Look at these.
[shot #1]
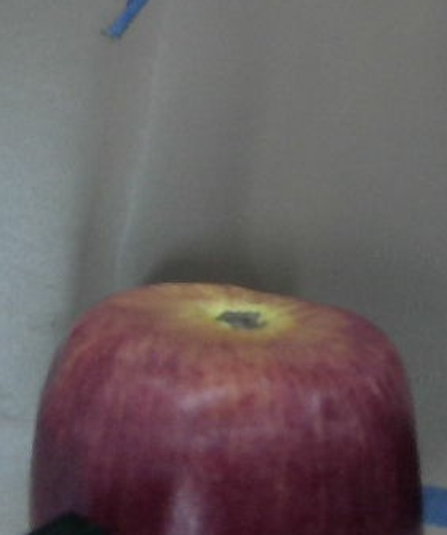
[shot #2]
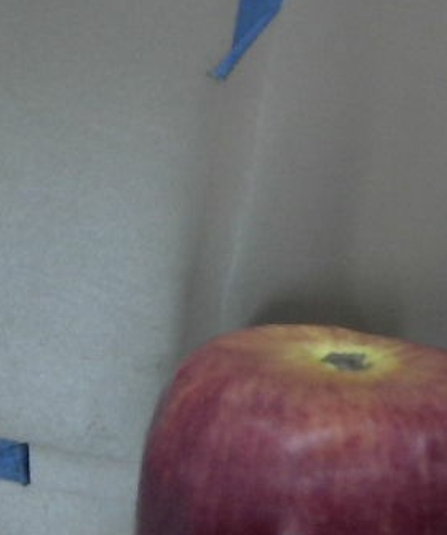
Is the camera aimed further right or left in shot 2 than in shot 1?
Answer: left
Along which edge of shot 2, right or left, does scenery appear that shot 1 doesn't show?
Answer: left
